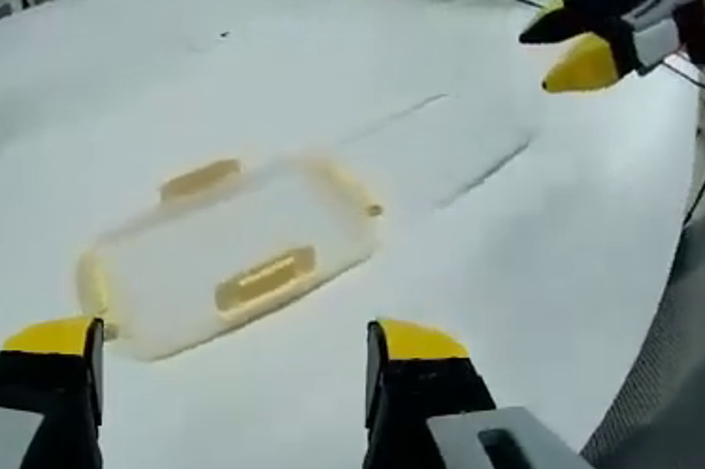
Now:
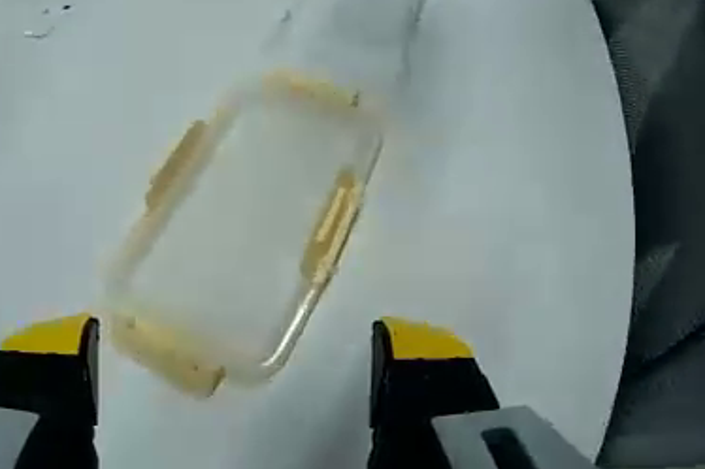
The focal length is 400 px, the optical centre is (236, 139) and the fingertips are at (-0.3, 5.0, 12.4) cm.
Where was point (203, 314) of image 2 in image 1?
[141, 292]
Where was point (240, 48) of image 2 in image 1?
[330, 127]
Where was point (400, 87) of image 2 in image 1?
[429, 216]
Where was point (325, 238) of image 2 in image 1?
[248, 285]
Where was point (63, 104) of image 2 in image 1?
[173, 104]
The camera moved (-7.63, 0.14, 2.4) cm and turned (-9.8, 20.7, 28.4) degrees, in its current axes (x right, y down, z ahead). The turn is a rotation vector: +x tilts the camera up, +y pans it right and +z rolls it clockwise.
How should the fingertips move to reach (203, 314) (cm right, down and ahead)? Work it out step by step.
Same point in image 1: (141, 292)
Lens distortion: small
With the camera's turn undone = (141, 292) rotated by (9.8, -20.7, -28.4) degrees = (64, 298)
Shift in x = 64 - 203 = -139 px
Pixels from centre = 64 - 236 = -172 px
Depth = (focal length * move right - pixels from centre * move ahead) / shift = (400 * (-7.63) - (-172) * 2.4) / (-139) = (-3052 - (-412.8)) / (-139) = -2639.2 / (-139) = 19.0 cm
Right of the camera ≈ -1.7 cm
Down from the camera ≈ 9.0 cm
Offset = (right, down, depth) - fingertips = (-1.7, 9.0, 19.0) - (-0.3, 5.0, 12.4) = (-1.4, 4.0, 6.6) cm
Would closing now pinch that exact spot? no
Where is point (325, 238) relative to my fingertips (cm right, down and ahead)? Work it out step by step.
Same point in image 1: (248, 285)
Lens distortion: small
With the camera's turn undone = (248, 285) rotated by (9.8, -20.7, -28.4) degrees = (159, 228)
Shift in x = 159 - 325 = -166 px
Pixels from centre = 159 - 236 = -77 px
Depth = (focal length * move right - pixels from centre * move ahead) / shift = (400 * (-7.63) - (-77) * 2.4) / (-166) = (-3052 - (-184.8)) / (-166) = -2867.2 / (-166) = 17.3 cm
Right of the camera ≈ 4.0 cm
Down from the camera ≈ 4.4 cm
Offset = (right, down, depth) - fingertips = (4.0, 4.4, 17.3) - (-0.3, 5.0, 12.4) = (4.3, -0.6, 4.9) cm
Would closing now pinch that exact spot? no
